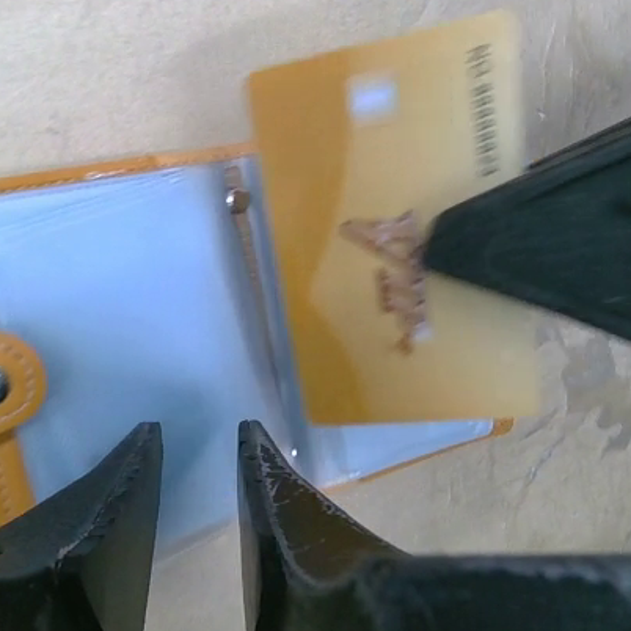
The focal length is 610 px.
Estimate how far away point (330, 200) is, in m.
0.13
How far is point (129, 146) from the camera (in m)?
0.16
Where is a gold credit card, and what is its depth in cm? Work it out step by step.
Position in the image: (383, 132)
Opposite edges: (382, 41), (403, 419)
Size in pixels = sqrt((403 - 382)**2 + (419 - 41)**2) = 379 px
Real size ~ 8.1 cm
Depth = focal length * real size / size in pixels = 610 * 8.1 / 379 = 13.0 cm
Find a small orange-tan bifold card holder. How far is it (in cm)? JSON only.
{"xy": [198, 292], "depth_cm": 15.6}
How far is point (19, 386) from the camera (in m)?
0.13
